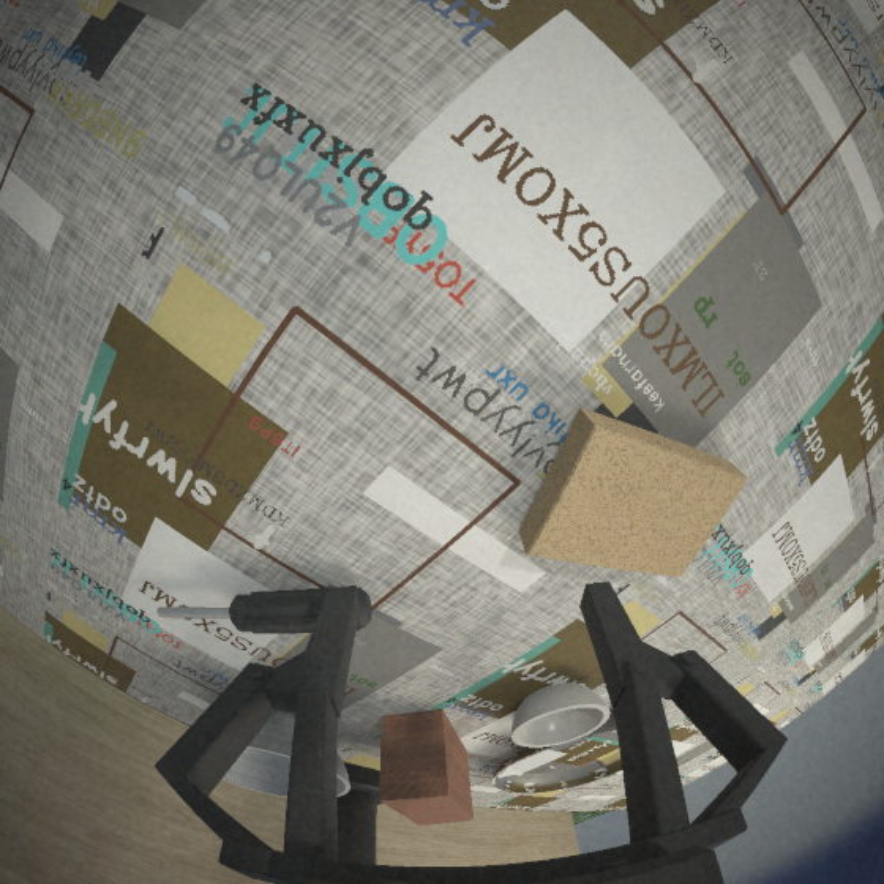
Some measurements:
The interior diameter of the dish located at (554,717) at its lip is 57 millimeters.
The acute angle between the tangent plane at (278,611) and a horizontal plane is 52°.
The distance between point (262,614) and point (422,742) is 139 millimeters.
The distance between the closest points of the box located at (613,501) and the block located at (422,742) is 154 millimeters.
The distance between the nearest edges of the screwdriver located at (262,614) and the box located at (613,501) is 69 millimeters.
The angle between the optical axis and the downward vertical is 28°.
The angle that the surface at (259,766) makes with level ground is 59°.
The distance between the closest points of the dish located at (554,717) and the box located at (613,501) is 102 millimeters.
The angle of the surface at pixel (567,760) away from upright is 90°.
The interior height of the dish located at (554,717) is 17 millimeters.
